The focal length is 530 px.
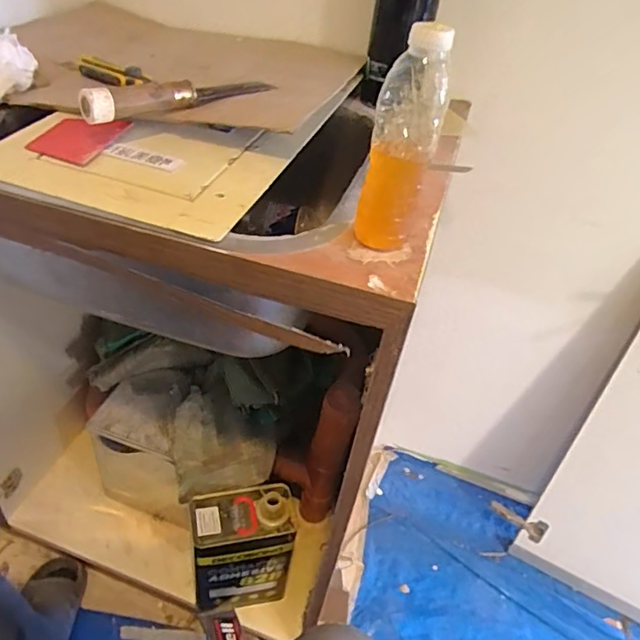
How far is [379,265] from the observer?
0.48 meters

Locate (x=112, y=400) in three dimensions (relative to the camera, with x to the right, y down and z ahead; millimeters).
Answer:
(-397, 154, 989)

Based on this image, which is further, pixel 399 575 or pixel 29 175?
pixel 399 575

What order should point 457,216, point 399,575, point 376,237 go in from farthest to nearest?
point 399,575 > point 457,216 > point 376,237

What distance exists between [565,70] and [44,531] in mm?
1235

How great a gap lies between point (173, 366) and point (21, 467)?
369mm

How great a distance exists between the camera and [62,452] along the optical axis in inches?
44.16

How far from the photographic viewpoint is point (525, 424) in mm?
1183

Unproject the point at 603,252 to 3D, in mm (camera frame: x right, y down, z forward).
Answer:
(485, -117, 969)

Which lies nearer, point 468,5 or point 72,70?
point 72,70

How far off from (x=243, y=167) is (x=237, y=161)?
16 mm

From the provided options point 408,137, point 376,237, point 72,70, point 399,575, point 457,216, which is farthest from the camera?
point 399,575

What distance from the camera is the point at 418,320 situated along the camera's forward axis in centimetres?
108.9

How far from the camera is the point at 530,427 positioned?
3.866 feet

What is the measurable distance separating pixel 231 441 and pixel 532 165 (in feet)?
2.34

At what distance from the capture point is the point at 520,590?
1.17m

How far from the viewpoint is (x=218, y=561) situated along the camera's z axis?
82.7 centimetres

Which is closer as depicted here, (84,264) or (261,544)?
(84,264)

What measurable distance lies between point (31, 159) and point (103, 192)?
0.364ft

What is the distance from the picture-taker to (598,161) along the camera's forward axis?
931 mm

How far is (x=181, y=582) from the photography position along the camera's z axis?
991 millimetres

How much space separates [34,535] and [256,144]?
2.878 ft

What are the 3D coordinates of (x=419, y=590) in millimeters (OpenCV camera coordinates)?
(207, 567, 1142)
